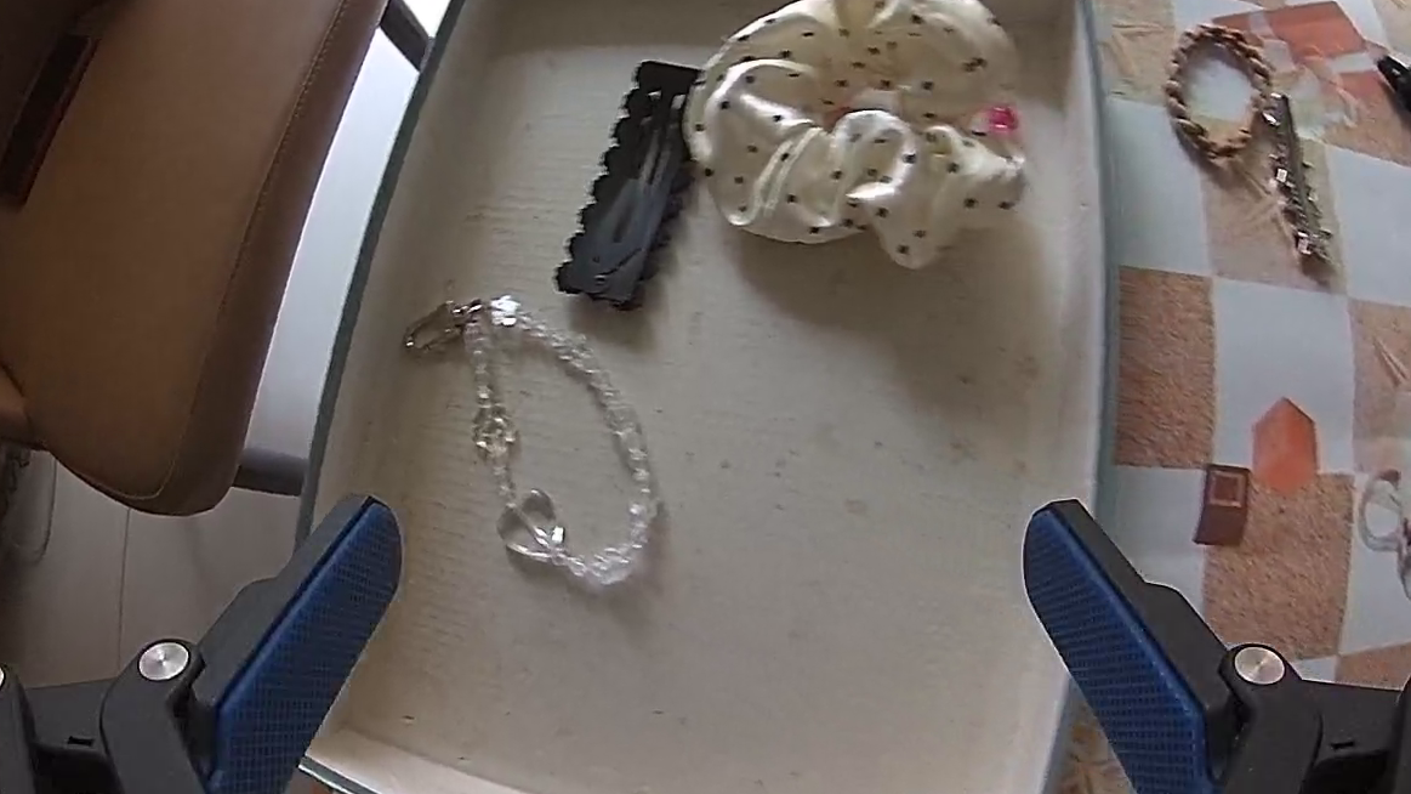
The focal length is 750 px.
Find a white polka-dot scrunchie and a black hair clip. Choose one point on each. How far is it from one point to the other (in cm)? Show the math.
White polka-dot scrunchie: at (853, 114), depth ≈ 20.1 cm
Black hair clip: at (635, 199), depth ≈ 22.7 cm
Gap in the image plane ≈ 6.6 cm
Depth gap = 22.7 − 20.1 = 2.6 cm
Total distance = √(gap in the image plane² + depth gap²) = √(6.6² + 2.6²) = 7.1 cm
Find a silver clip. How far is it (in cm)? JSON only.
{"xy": [1296, 187], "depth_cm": 20.9}
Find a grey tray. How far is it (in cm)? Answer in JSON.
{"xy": [1090, 139], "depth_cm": 20.1}
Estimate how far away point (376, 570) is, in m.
0.10
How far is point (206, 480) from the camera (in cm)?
38.5
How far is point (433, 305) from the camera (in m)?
0.23
